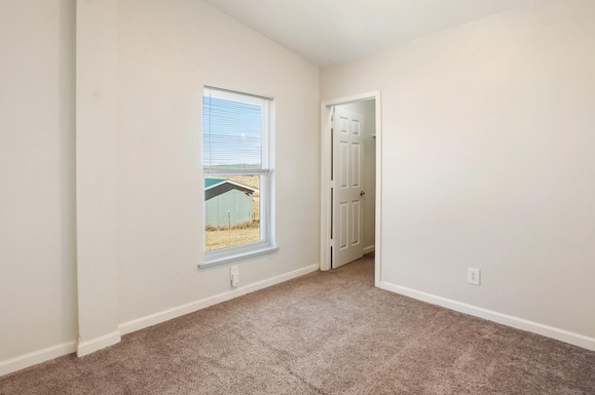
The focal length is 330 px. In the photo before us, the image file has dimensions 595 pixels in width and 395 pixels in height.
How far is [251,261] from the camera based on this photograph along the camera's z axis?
10.6 ft

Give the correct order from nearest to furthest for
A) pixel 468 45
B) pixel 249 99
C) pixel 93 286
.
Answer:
pixel 93 286 < pixel 468 45 < pixel 249 99

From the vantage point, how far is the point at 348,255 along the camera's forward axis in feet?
14.0

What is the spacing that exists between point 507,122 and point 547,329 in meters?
1.51

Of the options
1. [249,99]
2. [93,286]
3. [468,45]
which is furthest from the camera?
[249,99]

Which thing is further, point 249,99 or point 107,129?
point 249,99

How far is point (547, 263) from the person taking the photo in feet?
7.87

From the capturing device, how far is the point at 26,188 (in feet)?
6.36

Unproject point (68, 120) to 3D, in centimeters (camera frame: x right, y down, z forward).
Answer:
(-145, -49, 207)

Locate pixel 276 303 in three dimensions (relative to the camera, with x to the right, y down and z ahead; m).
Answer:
(-0.19, 0.94, 2.98)

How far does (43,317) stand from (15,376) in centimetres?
32

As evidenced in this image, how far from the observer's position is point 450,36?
2784mm

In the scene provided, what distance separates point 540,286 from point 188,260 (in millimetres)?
2669

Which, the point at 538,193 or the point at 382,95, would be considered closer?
the point at 538,193

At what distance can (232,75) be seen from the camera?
9.77ft

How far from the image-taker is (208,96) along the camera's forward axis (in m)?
2.88

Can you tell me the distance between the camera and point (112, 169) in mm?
2218

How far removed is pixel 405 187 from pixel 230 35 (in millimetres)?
2118

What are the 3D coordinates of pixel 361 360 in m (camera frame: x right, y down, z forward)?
(0.39, 1.01, 2.07)

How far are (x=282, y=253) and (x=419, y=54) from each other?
2324 millimetres

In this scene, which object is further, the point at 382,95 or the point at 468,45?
the point at 382,95

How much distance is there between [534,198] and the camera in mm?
2423

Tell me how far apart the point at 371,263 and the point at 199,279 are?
7.49 feet
